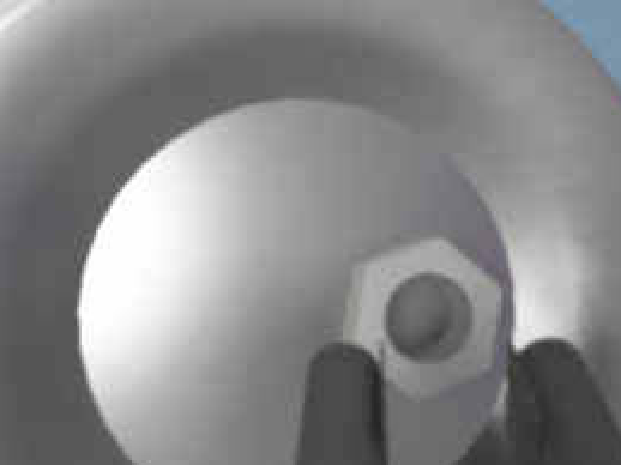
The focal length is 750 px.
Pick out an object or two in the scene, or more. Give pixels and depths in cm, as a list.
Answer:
- plate [219,240]: 21.5 cm
- nut [463,327]: 20.8 cm

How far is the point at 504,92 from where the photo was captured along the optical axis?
0.215 meters

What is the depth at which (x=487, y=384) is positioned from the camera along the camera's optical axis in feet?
0.729

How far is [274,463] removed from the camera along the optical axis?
21.5 cm

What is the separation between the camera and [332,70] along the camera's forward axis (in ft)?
0.708

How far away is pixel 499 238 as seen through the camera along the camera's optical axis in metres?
0.223

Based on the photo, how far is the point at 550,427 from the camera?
8.7 centimetres

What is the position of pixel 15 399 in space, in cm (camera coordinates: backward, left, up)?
(-20.2, 7.6, -4.3)

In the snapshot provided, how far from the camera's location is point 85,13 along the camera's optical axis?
0.646 feet

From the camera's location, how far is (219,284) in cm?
21.4

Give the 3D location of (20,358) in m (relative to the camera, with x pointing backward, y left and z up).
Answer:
(-0.203, 0.075, -0.033)
